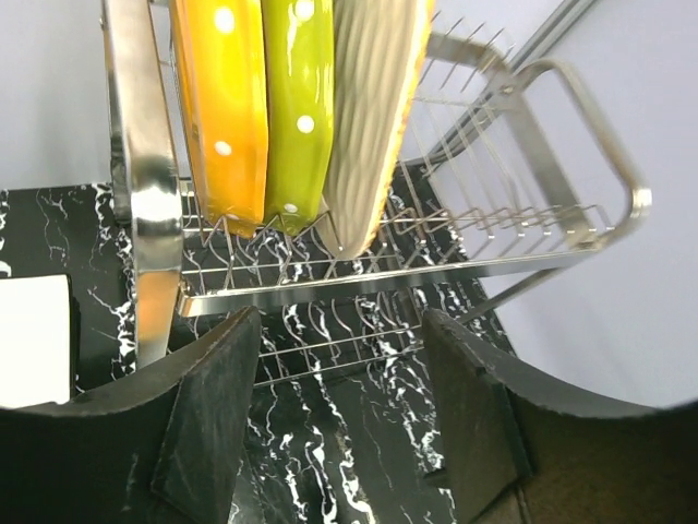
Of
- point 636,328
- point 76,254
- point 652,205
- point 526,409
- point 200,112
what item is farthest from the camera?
point 636,328

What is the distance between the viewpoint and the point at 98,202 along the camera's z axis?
22.97 inches

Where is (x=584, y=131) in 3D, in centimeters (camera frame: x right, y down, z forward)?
(35.5, -20.4, 64.0)

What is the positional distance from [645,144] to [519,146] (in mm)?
259

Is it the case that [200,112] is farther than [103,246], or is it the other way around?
[103,246]

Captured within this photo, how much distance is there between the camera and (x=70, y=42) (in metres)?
0.401

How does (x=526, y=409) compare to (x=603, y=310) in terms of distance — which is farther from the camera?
(x=603, y=310)

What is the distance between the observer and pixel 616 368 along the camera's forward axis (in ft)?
2.163

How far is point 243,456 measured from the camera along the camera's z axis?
1.701 ft

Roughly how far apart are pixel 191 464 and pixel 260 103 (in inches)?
5.28

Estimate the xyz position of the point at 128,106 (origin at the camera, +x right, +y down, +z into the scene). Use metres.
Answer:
(-0.099, -0.071, 0.186)

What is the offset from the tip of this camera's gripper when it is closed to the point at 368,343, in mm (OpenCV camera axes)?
(29, 101, 516)

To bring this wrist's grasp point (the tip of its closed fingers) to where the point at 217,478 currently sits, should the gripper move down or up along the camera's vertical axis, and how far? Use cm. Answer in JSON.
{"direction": "down", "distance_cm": 3.0}

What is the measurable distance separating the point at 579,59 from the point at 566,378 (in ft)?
1.689

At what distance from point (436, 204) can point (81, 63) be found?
0.641 metres

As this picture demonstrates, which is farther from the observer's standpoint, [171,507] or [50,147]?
[50,147]

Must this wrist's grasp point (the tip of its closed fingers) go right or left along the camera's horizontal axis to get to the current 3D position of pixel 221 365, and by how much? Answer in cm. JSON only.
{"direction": "left", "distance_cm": 2.8}

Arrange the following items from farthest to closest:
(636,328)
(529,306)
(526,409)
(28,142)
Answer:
1. (529,306)
2. (636,328)
3. (28,142)
4. (526,409)

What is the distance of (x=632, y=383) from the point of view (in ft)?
2.115

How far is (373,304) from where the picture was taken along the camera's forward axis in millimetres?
703

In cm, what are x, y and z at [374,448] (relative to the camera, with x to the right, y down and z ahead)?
(3.4, 25.6, 59.7)

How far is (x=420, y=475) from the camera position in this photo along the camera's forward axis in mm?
607

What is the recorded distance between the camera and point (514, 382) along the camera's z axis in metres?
0.085

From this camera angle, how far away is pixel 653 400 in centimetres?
62.2

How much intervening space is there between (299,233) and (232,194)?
0.061 meters

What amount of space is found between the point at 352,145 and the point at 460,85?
23.61 inches

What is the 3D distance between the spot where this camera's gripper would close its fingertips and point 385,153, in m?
0.081
